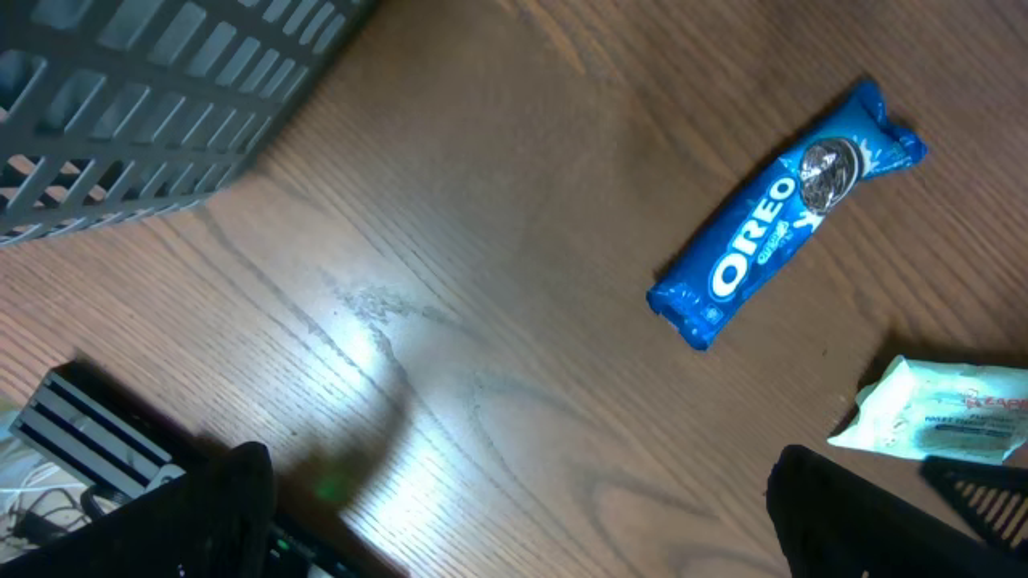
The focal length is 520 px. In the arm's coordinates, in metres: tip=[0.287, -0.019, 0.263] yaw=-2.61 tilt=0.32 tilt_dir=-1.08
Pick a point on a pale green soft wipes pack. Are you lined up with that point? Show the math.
Pale green soft wipes pack: at (943, 410)
Going straight down, the gripper lands at: (511, 284)
Offset right in the image ≈ 0.311 m
Offset up in the image ≈ -0.087 m
Image right, in the arm's axes = (cos(yaw), sin(yaw)) = (cos(-2.61), sin(-2.61)) = (-0.862, -0.507)
Image up, in the arm's axes = (-sin(yaw), cos(yaw)) = (0.507, -0.862)
Move = offset right × image right + offset up × image up = 0.311 × (-0.862, -0.507) + (-0.087) × (0.507, -0.862) = (-0.312, -0.083) m
New position = tip + move = (0.287, -0.019) + (-0.312, -0.083) = (-0.025, -0.102) m
Length of the move = √((-0.312)² + (-0.083)²) = 0.323 m
Lined up (within 0.02 m)? 0.323 ≥ 0.02, so no
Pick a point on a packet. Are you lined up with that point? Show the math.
Packet: at (855, 146)
Going straight down, the gripper lands at: (511, 284)
Offset right in the image ≈ 0.213 m
Offset up in the image ≈ 0.093 m
Image right, in the arm's axes = (cos(yaw), sin(yaw)) = (cos(-2.61), sin(-2.61)) = (-0.862, -0.507)
Image up, in the arm's axes = (-sin(yaw), cos(yaw)) = (0.507, -0.862)
Move = offset right × image right + offset up × image up = 0.213 × (-0.862, -0.507) + 0.093 × (0.507, -0.862) = (-0.136, -0.188) m
New position = tip + move = (0.287, -0.019) + (-0.136, -0.188) = (0.151, -0.207) m
Length of the move = √((-0.136)² + (-0.188)²) = 0.232 m
Lined up (within 0.02 m)? 0.232 ≥ 0.02, so no
